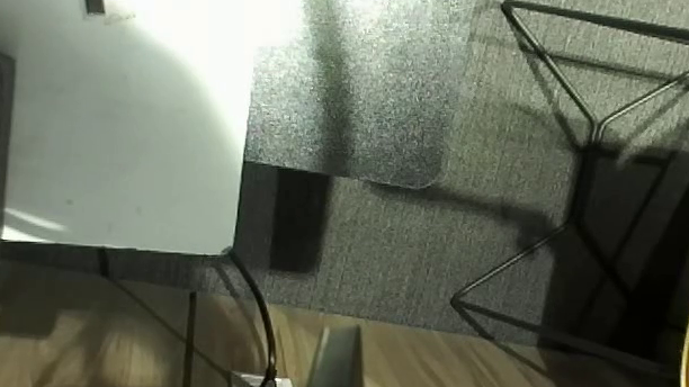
- Given the point at column 223, row 269 and the point at column 45, row 44, return the one closer to the camera. Tell me briefly.
- The point at column 45, row 44 is nearer.
- In this image, is the point at column 570, row 146 over 340 centimeters away from the camera?
- no
- Give me the depth of the white table at pixel column 139, row 136. Answer in a sentence.
- The camera is 49.1 centimeters from the white table at pixel column 139, row 136.
- Depth of the point at column 231, row 222 from the viewer? Tell me briefly.
- That's 50.4 centimeters.
- Estimate the distance from the camera to the point at column 466, row 135. Tell me briefly.
- I'd say 144.2 centimeters.
- What's the depth to the point at column 285, row 206? Tell me briefly.
- About 143.5 centimeters from the camera.
- Tell me if the point at column 46, row 174 is beyond 100 centimeters from the camera.
- no
- So how far is the white table at pixel column 139, row 136 from the point at column 466, row 135? Tell me briefly.
- Close to 100.9 centimeters.
